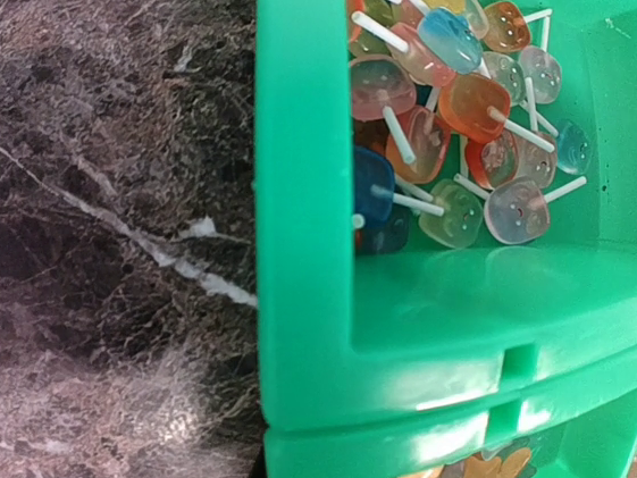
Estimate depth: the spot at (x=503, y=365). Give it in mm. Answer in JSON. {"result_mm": 50}
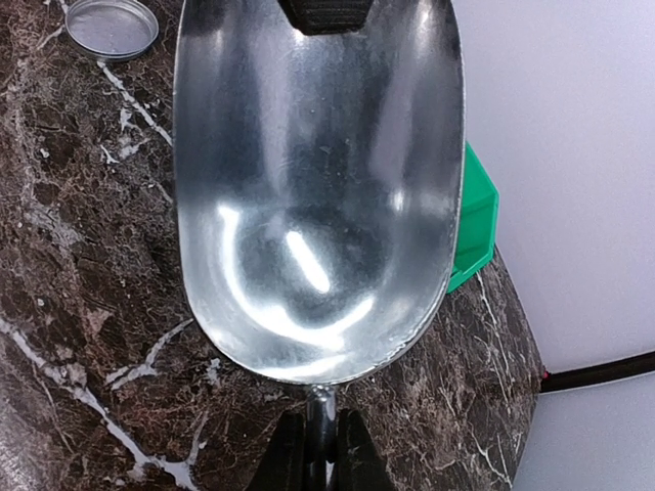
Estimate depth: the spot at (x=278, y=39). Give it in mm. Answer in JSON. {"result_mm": 82}
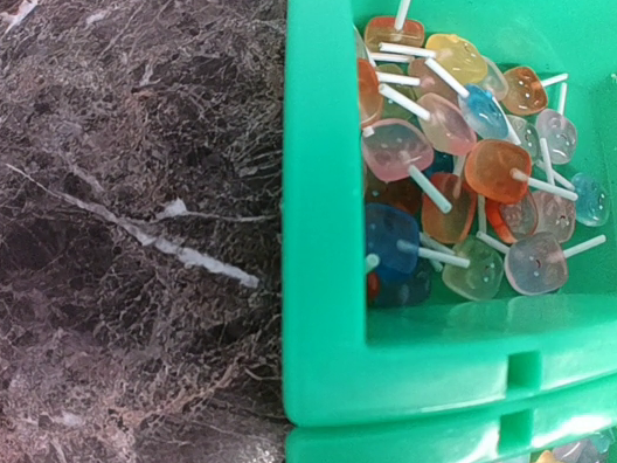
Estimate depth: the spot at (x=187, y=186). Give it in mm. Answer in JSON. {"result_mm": 145}
